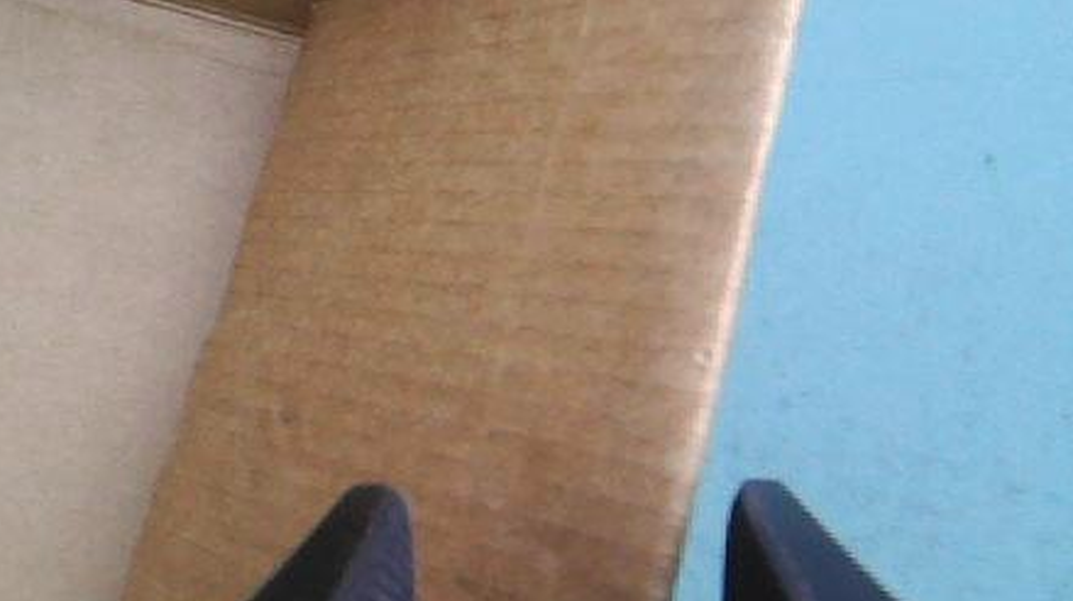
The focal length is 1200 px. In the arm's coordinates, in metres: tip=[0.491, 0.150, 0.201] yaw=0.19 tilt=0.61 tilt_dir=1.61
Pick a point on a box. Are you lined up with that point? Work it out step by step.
Box: at (103, 311)
Going straight down, the gripper lands at: (553, 570)
Offset right in the image ≈ -0.073 m
Offset up in the image ≈ 0.045 m
Image right, in the arm's axes = (cos(yaw), sin(yaw)) = (cos(0.19), sin(0.19)) = (0.982, 0.189)
Image up, in the arm's axes = (-sin(yaw), cos(yaw)) = (-0.189, 0.982)
Move = offset right · image right + offset up · image up = -0.073 · (0.982, 0.189) + 0.045 · (-0.189, 0.982) = (-0.080, 0.030) m
New position = tip + move = (0.491, 0.150) + (-0.080, 0.030) = (0.411, 0.180) m
Length of the move = √((-0.080)² + 0.030²) = 0.085 m
Lined up (within 0.02 m)? 0.085 ≥ 0.02, so no
